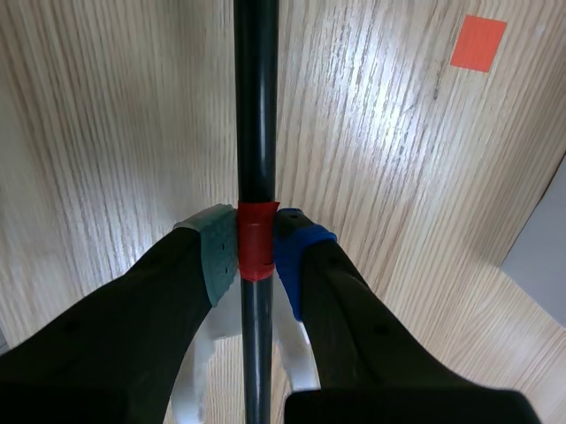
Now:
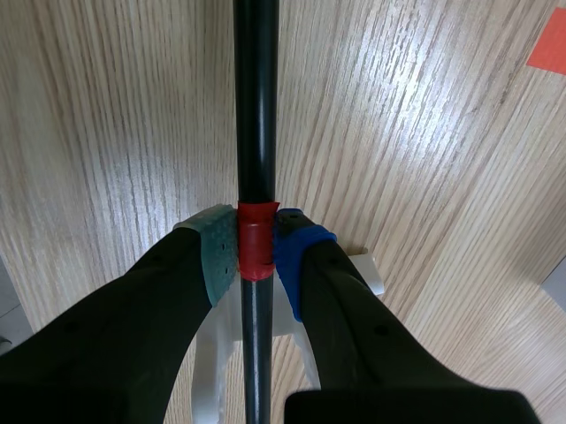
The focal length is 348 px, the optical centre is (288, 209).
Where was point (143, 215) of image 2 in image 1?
[116, 224]
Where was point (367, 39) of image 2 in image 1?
[307, 50]
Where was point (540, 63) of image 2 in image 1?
[462, 62]
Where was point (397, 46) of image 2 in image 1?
[334, 54]
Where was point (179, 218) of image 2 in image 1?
[151, 225]
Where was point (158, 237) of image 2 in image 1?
[133, 244]
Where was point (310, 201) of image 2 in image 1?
hidden
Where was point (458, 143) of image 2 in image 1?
[402, 138]
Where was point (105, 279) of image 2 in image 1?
[82, 291]
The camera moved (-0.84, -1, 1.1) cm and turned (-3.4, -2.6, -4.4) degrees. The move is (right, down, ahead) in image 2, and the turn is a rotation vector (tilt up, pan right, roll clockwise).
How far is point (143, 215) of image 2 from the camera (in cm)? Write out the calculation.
Match in image 1: (116, 224)
Lens distortion: small
Corrected for the turn = (116, 224) rotated by (3.4, 2.6, 4.4) degrees = (135, 191)
Parallax in y = 191 - 215 = -24 px
Pixels from centre = 191 - 209 = -18 px
Depth = (focal length · move down - pixels from centre · move ahead) / parallax = (348 · (-1) - (-18) · 1.1) / (-24) = (-348 - (-19.8)) / (-24) = -328.2 / (-24) = 13.7 cm
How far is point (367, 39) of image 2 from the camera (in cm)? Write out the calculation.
Match in image 1: (307, 50)
Lens distortion: small
Corrected for the turn = (307, 50) rotated by (3.4, 2.6, 4.4) degrees = (337, 26)
Parallax in x = 337 - 367 = -30 px
Pixels from centre = 337 - 288 = 49 px
Depth = (focal length · move right - pixels from centre · move ahead) / parallax = (348 · (-0.84) - 49 · 1.1) / (-30) = (-292.32 - 53.9) / (-30) = -346.22 / (-30) = 11.5 cm
